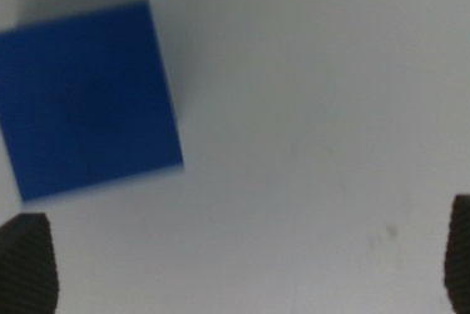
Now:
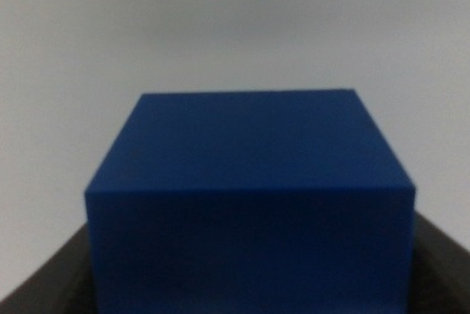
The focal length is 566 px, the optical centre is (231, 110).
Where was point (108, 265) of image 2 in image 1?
on the gripper
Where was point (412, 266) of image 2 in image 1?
on the gripper
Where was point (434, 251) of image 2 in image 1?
on the gripper
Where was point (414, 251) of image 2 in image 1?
on the gripper
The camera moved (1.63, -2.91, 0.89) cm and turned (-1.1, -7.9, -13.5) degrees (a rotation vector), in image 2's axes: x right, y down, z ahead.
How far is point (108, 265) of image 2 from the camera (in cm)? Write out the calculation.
Match in image 1: it moves with the camera, so can't triangulate
Depth ≈ 9.0 cm
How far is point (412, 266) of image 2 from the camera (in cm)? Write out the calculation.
Match in image 1: it moves with the camera, so can't triangulate
Depth ≈ 9.1 cm
